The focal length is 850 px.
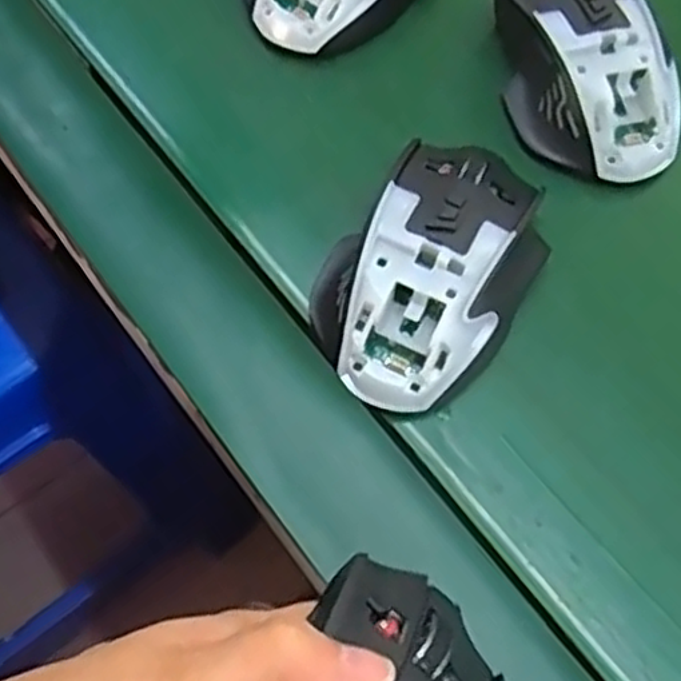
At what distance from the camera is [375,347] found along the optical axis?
331 millimetres

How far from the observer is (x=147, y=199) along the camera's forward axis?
0.358m

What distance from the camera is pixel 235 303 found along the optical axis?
13.31 inches

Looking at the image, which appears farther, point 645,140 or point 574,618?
point 645,140

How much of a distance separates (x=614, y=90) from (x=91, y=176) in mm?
227

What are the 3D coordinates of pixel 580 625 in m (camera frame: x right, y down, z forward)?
(0.082, 0.097, 0.299)

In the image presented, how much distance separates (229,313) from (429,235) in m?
0.085

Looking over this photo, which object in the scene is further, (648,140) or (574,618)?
(648,140)

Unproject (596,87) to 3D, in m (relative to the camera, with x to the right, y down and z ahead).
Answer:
(0.108, -0.107, 0.356)

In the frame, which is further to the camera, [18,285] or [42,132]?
[18,285]

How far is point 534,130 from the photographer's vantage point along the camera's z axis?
1.214 feet

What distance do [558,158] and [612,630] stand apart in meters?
0.191

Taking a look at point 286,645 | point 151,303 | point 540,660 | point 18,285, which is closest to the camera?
point 286,645

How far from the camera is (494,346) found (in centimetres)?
32.4

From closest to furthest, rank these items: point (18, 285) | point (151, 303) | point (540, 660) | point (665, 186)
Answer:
point (540, 660) < point (151, 303) < point (665, 186) < point (18, 285)

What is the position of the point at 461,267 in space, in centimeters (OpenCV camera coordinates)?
(4.4, -2.7, 31.3)

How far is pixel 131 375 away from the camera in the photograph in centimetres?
60.7

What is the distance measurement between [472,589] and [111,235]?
0.198m

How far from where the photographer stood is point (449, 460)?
32.1cm

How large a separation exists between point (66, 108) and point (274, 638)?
0.896ft

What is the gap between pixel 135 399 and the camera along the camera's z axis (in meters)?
0.612

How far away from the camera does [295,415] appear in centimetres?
31.5

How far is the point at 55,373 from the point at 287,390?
31.5 centimetres
